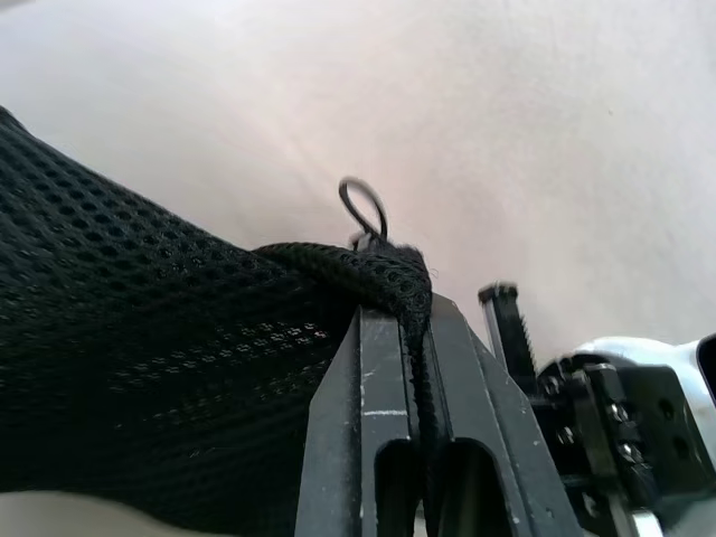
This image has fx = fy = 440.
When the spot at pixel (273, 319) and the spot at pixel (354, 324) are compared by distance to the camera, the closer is the spot at pixel (354, 324).
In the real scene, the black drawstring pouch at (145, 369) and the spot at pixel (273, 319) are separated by 0.032m, point to point.
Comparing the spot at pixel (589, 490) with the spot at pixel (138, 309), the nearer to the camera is the spot at pixel (138, 309).
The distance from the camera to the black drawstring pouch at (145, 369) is 0.098m.
